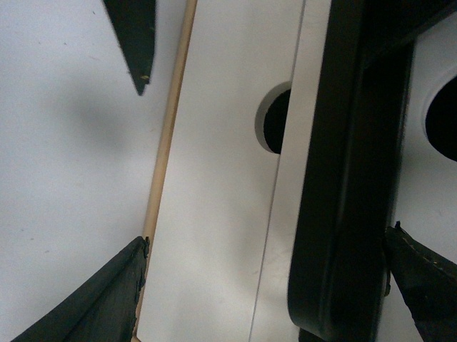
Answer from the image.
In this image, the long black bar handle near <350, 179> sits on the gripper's right.
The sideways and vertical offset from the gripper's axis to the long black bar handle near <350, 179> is 3 centimeters to the right and 2 centimeters up.
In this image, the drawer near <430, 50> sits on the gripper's right.
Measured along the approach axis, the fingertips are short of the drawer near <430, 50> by 4 centimeters.
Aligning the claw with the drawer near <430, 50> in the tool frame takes 7 centimeters to the right and 6 centimeters up.
